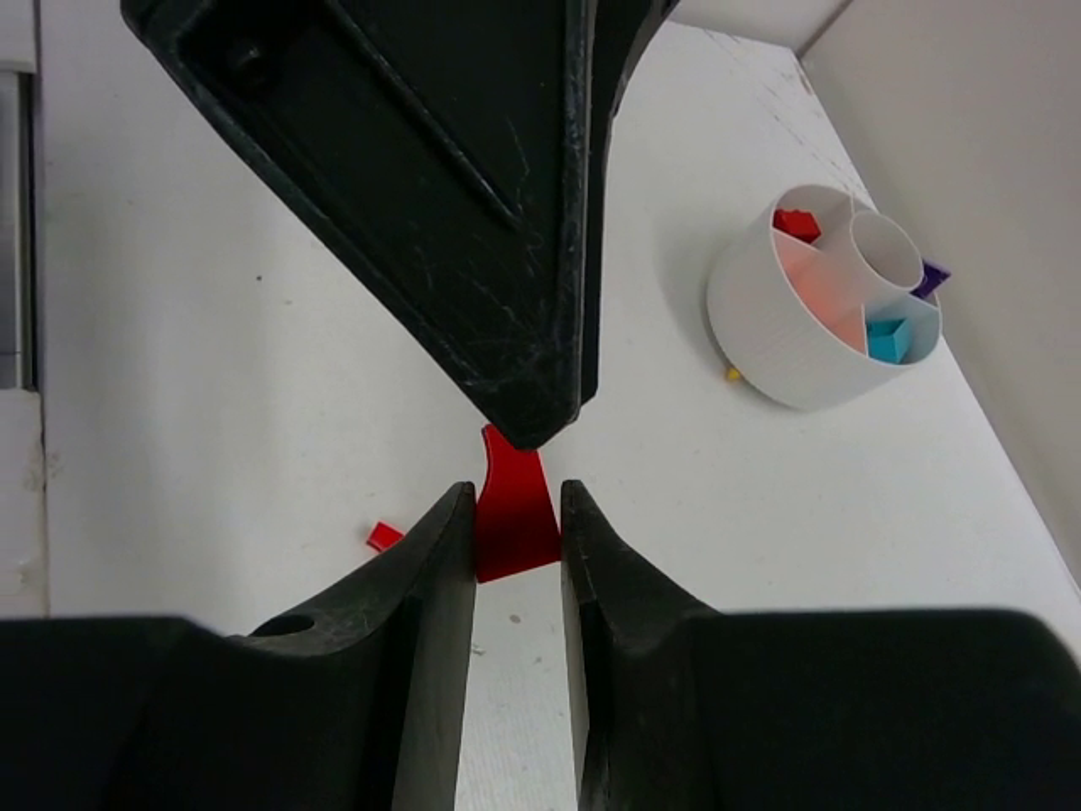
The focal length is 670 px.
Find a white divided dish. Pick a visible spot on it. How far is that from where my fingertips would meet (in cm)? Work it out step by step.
Where the fingertips would meet: pixel (520, 497), depth ~ 14.9 cm
White divided dish: pixel (789, 303), depth ~ 41.8 cm
Ahead = object depth - fingertip depth = 41.8 - 14.9 = 26.9 cm
Right of the fingertips ~ 16.0 cm
Down from the fingertips ~ -8.7 cm
Straight-line distance = sqrt(ahead**2 + right**2 + down**2) = sqrt(26.9**2 + 16.0**2 + (-8.7)**2) = 32.5 cm
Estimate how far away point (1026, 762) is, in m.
0.030
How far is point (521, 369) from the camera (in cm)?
11.1
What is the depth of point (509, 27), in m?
0.101
